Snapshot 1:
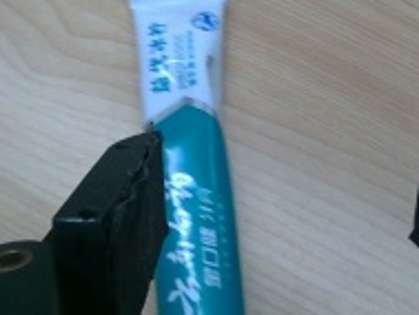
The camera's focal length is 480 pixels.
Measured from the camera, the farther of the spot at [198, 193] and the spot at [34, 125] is the spot at [34, 125].
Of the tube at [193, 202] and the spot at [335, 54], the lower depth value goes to the tube at [193, 202].
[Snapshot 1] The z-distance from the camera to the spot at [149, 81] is 20.6 centimeters.
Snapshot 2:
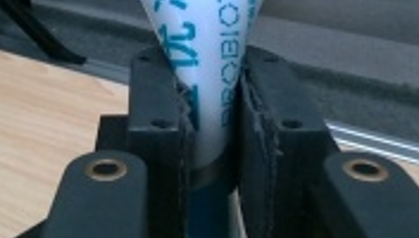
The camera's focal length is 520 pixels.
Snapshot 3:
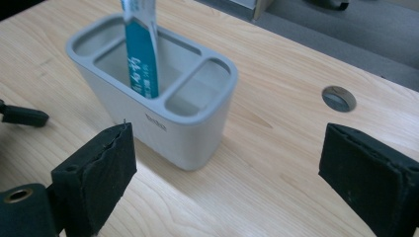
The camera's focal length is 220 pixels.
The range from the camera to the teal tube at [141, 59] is 19.0 centimeters.
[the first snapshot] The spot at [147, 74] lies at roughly 20.8 centimeters from the camera.
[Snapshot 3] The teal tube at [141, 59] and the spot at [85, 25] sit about 27.5 centimeters from each other.
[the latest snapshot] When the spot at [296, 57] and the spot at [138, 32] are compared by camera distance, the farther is the spot at [296, 57].
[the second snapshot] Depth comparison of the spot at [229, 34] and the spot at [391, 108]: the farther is the spot at [391, 108].
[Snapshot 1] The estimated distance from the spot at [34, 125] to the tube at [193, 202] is 8.6 centimeters.
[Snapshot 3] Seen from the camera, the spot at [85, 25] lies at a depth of 38.2 centimeters.
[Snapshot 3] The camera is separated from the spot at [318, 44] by 131.7 centimeters.
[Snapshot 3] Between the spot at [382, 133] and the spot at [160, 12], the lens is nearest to the spot at [382, 133].
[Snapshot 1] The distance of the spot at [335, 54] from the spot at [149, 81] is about 9.0 centimeters.
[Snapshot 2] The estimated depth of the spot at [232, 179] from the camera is 9.9 centimeters.
